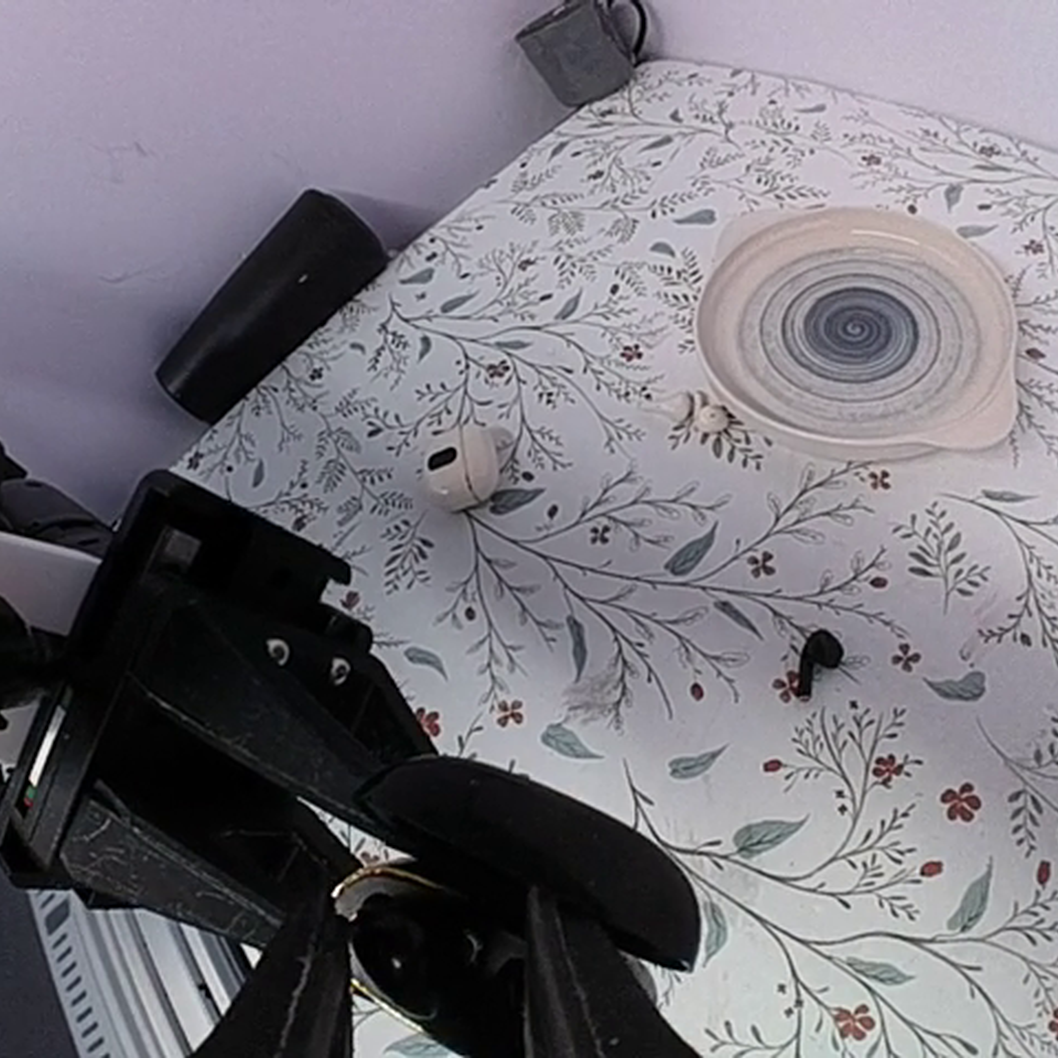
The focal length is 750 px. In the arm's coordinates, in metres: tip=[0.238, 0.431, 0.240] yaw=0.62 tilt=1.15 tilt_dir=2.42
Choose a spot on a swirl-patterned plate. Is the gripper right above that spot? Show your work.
Swirl-patterned plate: pixel (854, 329)
Going straight down, the gripper lands at: (450, 913)
Gap right in the picture ≈ 0.159 m
Gap up in the picture ≈ 0.285 m
Picture right, in the arm's axes = (cos(yaw), sin(yaw)) = (cos(0.62), sin(0.62)) = (0.814, 0.581)
Picture up, in the arm's axes = (-sin(yaw), cos(yaw)) = (-0.581, 0.814)
Move = gap right · picture right + gap up · picture up = 0.159 · (0.814, 0.581) + 0.285 · (-0.581, 0.814) = (-0.036, 0.324) m
New position = tip + move = (0.238, 0.431) + (-0.036, 0.324) = (0.202, 0.755) m
Length of the move = √((-0.036)² + 0.324²) = 0.326 m
Lined up (within 0.02 m)? 0.326 ≥ 0.02, so no
